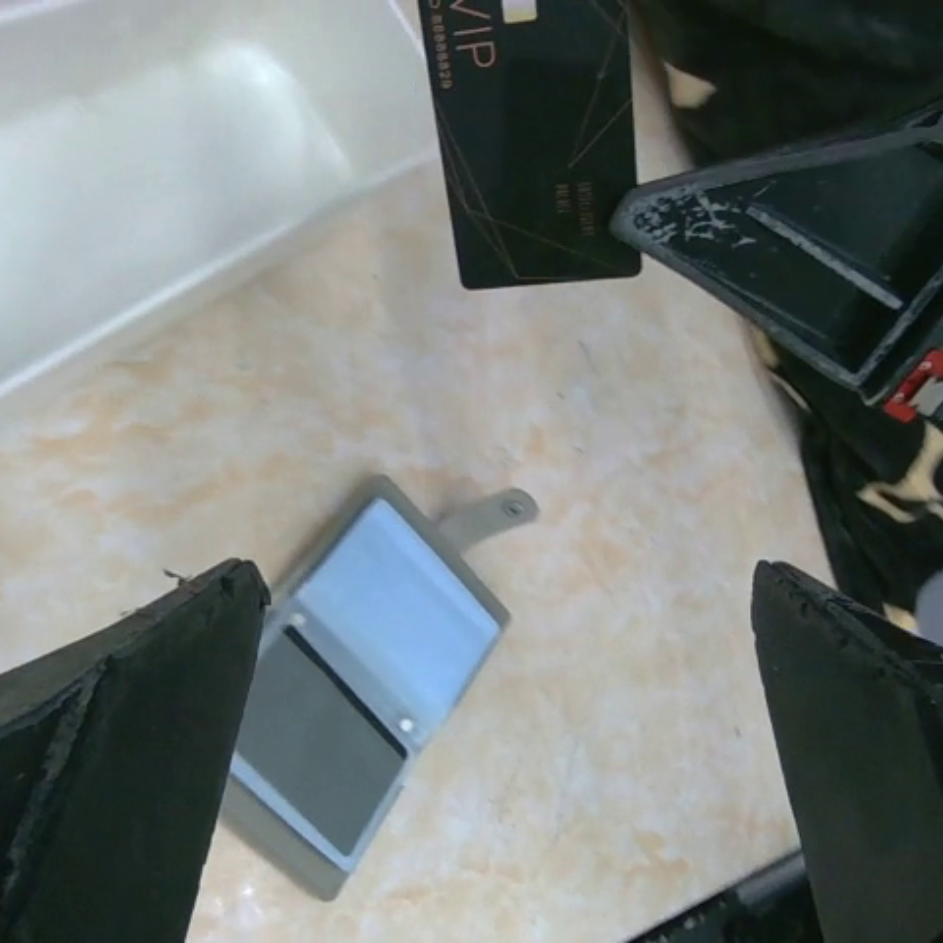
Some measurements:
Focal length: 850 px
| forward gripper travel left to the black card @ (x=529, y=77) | 0.137 metres |
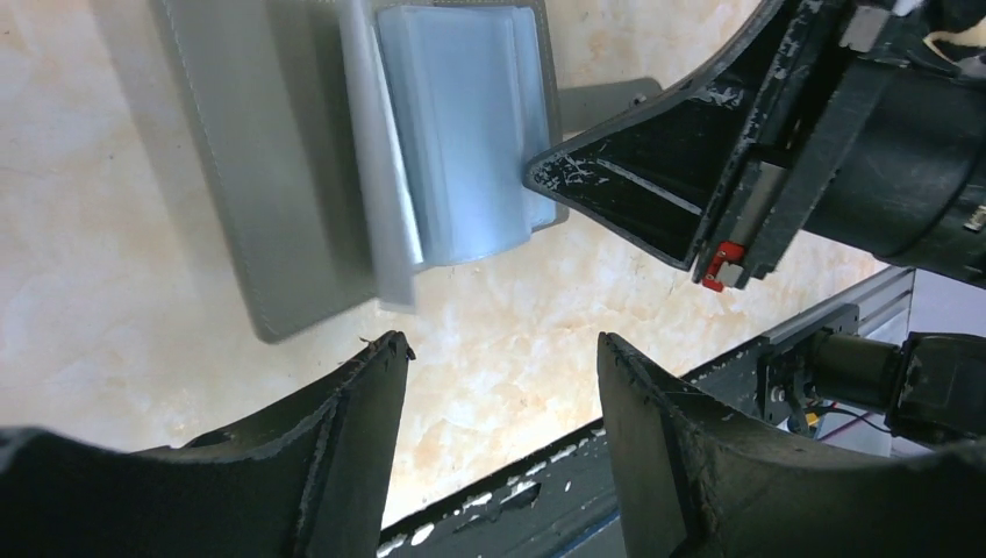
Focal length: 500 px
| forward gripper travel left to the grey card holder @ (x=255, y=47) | 0.080 metres |
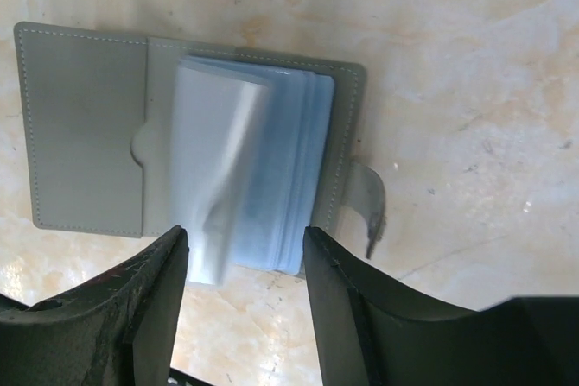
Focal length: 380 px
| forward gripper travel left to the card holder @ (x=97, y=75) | 0.077 metres |
